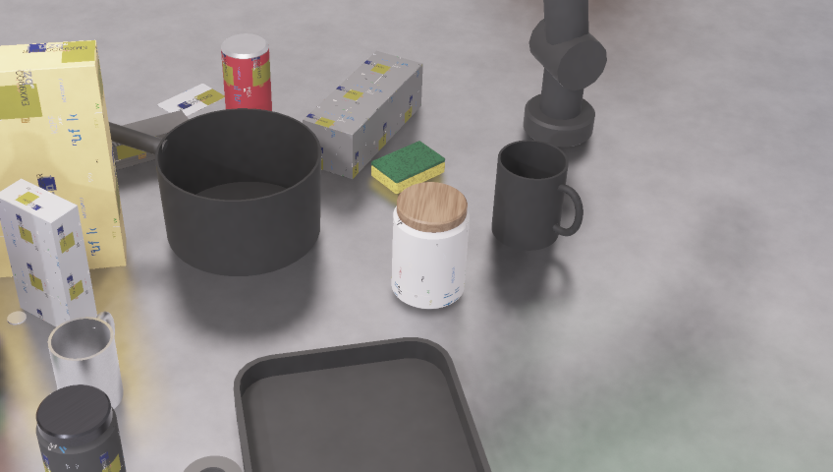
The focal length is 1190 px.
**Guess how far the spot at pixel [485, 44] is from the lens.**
6.2 feet

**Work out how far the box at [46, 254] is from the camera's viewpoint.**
4.2 feet

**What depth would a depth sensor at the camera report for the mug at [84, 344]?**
4.2 feet

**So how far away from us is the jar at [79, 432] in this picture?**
3.5 feet

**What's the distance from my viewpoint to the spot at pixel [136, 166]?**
5.3 feet

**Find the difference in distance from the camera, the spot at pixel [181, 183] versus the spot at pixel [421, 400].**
0.8 feet

